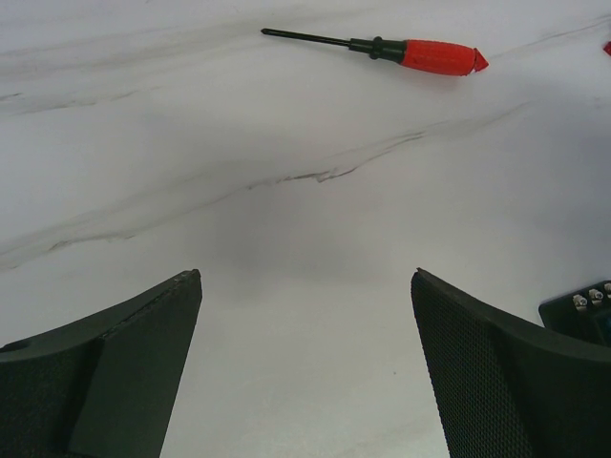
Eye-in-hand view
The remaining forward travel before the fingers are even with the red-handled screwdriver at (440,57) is 20.1 cm.
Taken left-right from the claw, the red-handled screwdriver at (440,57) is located 11.0 cm to the right.
